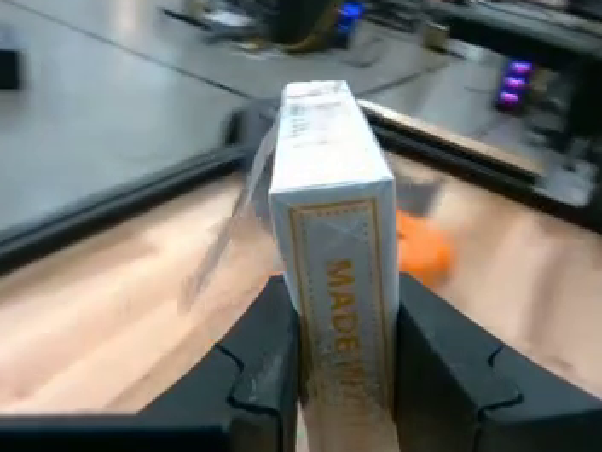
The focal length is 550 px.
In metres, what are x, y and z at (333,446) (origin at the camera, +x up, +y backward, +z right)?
(-0.038, -0.097, 0.006)

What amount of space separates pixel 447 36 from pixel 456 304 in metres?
0.893

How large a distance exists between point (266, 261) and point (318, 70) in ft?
12.713

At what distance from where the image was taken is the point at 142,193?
48.7cm

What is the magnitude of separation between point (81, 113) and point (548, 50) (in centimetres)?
227.3

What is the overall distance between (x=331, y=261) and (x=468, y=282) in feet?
1.451

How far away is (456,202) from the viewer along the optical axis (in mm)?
644

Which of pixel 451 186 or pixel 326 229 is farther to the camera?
pixel 451 186

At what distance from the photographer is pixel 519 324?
18.03 inches

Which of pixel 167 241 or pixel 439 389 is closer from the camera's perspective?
pixel 439 389

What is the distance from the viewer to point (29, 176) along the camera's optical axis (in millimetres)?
2097

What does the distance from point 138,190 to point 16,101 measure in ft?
8.448

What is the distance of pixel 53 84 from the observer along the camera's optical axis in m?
2.937

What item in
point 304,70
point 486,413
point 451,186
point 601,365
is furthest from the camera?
point 304,70

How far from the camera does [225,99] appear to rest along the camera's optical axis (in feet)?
10.703

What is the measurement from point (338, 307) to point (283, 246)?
0.044ft

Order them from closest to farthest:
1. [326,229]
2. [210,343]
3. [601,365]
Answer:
1. [326,229]
2. [210,343]
3. [601,365]

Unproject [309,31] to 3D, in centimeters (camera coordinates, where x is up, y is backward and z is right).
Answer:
(156.3, -437.6, 6.7)

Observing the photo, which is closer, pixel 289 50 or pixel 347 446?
pixel 347 446

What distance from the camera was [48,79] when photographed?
9.836ft

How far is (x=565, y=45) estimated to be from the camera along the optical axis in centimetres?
102.2

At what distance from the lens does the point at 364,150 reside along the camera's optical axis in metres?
0.092

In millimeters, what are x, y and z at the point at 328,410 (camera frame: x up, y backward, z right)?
(-31, -94, 5)
